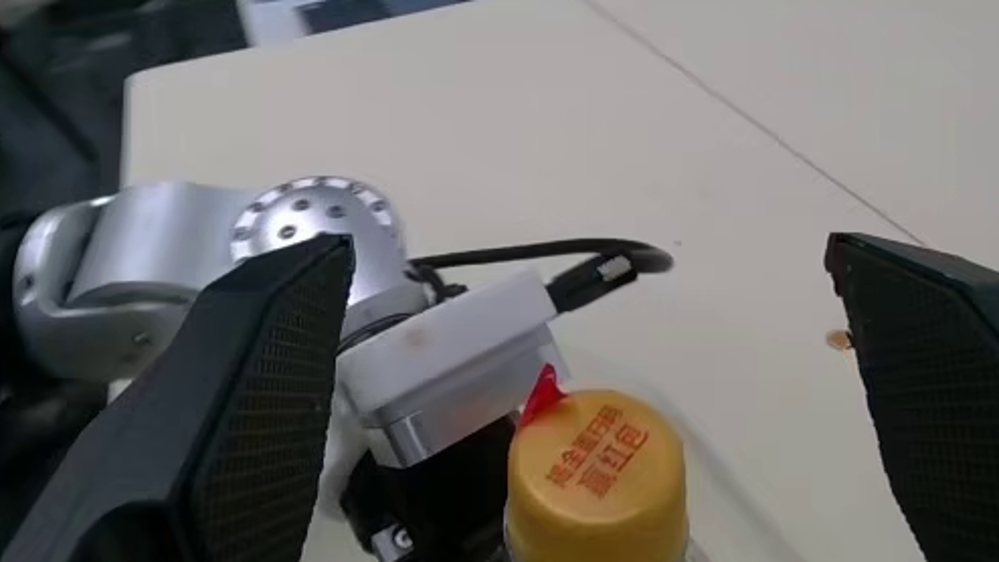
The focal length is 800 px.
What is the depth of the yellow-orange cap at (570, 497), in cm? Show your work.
Real size ≈ 2.7 cm
Opposite edges: (508, 497), (684, 497)
Apparent size = 684 − 508 = 176 px
Depth = focal length × real size ÷ apparent size = 800 × 2.7 ÷ 176 = 12.3 cm
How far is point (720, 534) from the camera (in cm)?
29.0
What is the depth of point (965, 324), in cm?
7.4
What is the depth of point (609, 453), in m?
0.13
